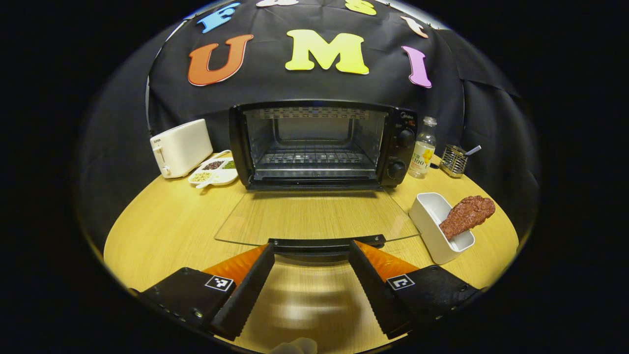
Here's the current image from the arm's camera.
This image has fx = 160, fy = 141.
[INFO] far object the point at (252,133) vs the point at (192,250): the point at (252,133)
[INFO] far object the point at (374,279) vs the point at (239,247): the point at (239,247)
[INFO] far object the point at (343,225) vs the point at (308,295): the point at (343,225)
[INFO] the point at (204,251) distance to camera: 165 millimeters
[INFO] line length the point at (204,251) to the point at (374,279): 221 millimeters
